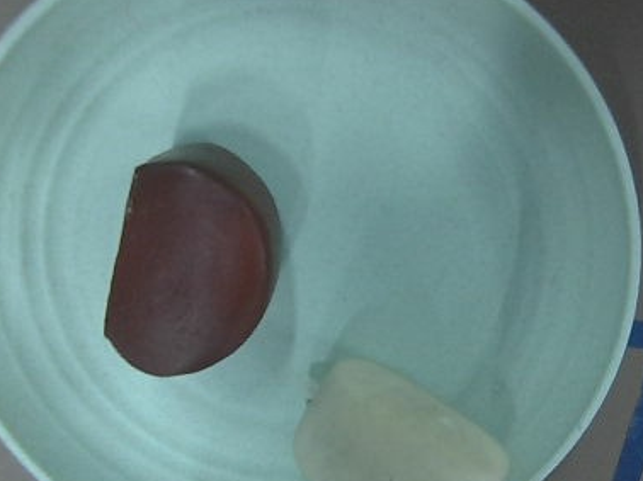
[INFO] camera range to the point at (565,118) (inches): 8.6
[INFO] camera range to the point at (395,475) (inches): 8.5
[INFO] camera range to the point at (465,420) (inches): 9.4
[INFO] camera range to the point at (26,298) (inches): 9.7
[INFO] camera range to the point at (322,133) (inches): 9.3
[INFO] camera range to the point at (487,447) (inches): 9.0
